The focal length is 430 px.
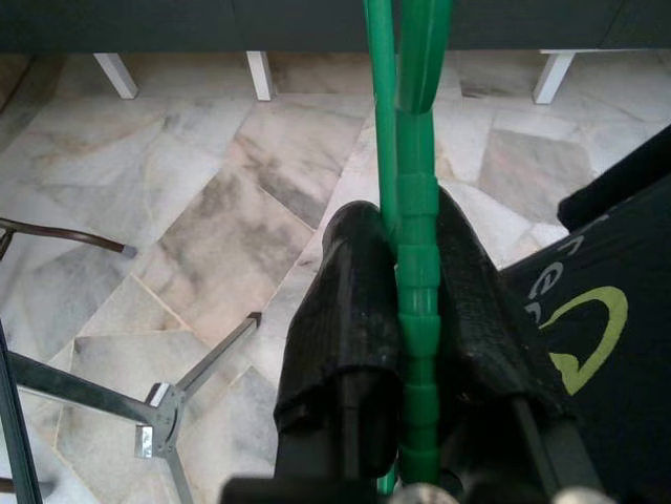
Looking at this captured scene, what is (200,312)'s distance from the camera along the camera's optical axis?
879mm

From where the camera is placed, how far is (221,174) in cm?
104.1

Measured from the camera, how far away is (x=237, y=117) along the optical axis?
1.128 meters

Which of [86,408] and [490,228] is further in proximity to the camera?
[490,228]

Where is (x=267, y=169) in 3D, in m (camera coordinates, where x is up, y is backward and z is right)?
(0.202, -1.049, -0.167)

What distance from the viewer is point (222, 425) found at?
0.776 m

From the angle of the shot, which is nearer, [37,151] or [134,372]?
[134,372]

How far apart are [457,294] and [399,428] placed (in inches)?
0.82

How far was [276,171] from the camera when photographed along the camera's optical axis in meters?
1.046

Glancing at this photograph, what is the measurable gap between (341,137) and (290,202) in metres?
0.239

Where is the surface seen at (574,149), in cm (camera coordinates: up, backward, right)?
(25.3, -104.3, 59.5)

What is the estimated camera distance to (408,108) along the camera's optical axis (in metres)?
0.059

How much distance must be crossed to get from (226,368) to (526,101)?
1.009 meters

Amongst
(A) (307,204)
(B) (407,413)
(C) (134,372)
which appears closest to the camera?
(B) (407,413)

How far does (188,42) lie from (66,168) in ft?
1.530

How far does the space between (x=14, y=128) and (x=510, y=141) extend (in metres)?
1.316

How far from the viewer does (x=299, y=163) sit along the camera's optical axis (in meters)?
1.059

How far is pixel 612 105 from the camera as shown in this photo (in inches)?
43.78

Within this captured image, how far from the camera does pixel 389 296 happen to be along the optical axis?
6.1cm

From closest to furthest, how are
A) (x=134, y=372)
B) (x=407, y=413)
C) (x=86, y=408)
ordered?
(x=407, y=413) < (x=86, y=408) < (x=134, y=372)

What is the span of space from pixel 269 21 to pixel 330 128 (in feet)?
1.046

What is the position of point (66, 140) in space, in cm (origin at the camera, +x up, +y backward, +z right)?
(29.5, -111.3, -71.4)
